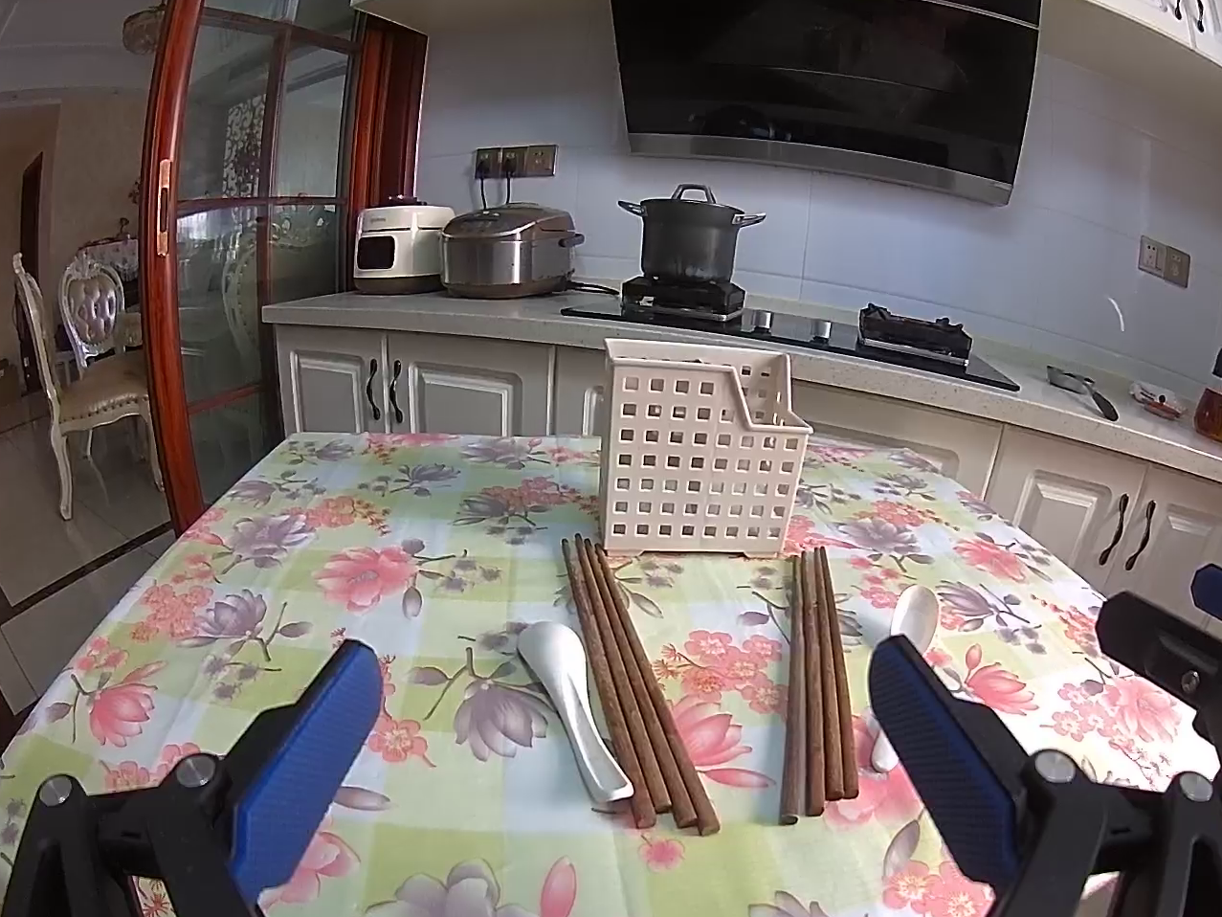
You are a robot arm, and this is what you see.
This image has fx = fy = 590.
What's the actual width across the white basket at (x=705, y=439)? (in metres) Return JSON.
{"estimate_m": 0.145}
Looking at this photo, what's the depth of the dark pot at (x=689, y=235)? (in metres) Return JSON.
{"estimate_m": 1.047}
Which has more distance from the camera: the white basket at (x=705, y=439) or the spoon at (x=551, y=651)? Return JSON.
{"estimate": "white basket"}
